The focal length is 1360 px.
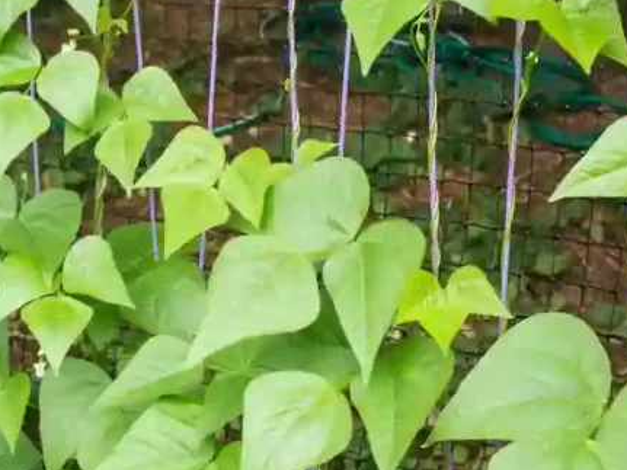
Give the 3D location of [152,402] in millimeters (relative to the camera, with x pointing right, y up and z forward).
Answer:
(-153, -159, 1288)

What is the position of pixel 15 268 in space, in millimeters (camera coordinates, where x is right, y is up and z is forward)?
(-290, -33, 1306)

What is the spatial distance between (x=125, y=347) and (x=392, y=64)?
1.91 metres

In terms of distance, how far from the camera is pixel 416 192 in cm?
358

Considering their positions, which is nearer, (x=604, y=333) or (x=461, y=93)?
(x=604, y=333)

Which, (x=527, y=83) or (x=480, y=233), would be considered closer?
(x=527, y=83)

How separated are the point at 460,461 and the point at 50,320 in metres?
1.73

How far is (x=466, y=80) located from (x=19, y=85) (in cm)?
222

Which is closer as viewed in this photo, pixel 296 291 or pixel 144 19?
pixel 296 291

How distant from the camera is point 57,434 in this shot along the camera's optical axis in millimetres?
1335

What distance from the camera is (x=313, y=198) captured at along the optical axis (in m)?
1.22

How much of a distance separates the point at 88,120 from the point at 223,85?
2082mm

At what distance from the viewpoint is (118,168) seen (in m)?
1.28

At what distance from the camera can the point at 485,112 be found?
3661 millimetres

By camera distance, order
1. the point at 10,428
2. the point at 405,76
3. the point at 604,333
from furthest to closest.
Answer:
the point at 405,76 > the point at 604,333 > the point at 10,428

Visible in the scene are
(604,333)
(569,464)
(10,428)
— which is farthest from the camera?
(604,333)

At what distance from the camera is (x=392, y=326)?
48.1 inches

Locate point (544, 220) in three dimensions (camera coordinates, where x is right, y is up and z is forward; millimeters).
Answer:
(588, 38, 3548)

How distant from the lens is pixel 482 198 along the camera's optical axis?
345cm

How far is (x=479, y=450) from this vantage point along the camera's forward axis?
2938mm

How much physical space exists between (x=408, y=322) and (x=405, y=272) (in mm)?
67

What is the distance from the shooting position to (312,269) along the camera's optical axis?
1169 mm

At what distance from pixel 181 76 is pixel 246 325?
9.03 feet
